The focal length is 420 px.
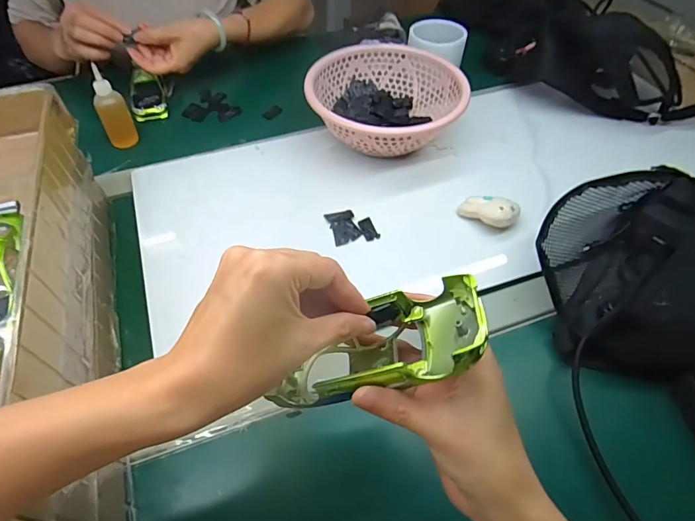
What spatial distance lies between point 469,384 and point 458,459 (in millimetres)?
39

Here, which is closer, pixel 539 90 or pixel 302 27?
pixel 539 90

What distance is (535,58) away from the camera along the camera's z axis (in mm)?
667

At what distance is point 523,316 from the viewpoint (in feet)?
1.399

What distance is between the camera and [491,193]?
545mm

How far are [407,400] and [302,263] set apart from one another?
89 millimetres

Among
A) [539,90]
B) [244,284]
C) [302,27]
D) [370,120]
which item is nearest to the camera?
[244,284]

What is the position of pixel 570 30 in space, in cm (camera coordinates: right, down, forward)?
(30.2, -31.2, 61.1)

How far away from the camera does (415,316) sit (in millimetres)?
243

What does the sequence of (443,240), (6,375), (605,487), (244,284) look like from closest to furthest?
(244,284), (6,375), (605,487), (443,240)

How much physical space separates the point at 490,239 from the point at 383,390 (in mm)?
326

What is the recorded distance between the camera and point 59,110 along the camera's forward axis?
408 millimetres

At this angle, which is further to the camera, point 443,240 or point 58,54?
point 58,54

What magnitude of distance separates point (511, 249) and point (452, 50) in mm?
380

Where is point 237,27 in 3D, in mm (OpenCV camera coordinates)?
(-171, -359, 660)

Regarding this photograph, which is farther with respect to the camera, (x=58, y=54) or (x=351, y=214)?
(x=58, y=54)

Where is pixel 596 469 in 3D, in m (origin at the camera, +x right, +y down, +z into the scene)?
(0.197, 0.167, 0.341)

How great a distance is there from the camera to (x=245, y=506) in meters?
0.345

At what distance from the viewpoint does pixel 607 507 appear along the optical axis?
32.7 centimetres

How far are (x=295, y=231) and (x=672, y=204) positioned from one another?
40.0cm

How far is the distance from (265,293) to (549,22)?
648mm

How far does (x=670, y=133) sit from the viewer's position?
610 millimetres

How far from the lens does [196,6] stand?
0.703m
